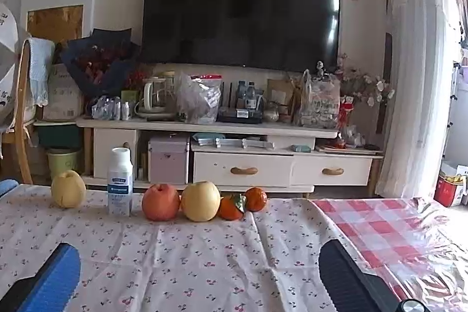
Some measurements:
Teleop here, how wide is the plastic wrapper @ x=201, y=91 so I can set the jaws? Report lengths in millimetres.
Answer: Close to 227 mm.
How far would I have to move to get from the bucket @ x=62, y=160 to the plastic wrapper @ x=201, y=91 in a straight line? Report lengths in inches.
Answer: Around 35.2 in, point to point.
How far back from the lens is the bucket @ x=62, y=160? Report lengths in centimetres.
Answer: Somewhere near 168.2 cm.
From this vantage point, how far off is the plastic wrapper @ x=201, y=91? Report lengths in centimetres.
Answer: 157.3 cm, roughly.
